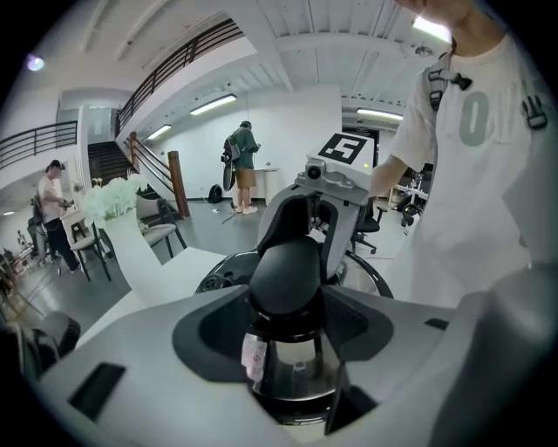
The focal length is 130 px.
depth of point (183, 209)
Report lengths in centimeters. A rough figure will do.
roughly 219 cm
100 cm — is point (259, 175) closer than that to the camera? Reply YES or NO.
NO
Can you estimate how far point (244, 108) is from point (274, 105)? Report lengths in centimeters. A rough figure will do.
roughly 68 cm
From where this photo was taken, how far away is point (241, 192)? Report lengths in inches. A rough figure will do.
roughly 92 in
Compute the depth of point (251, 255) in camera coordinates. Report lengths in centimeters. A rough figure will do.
roughly 15 cm
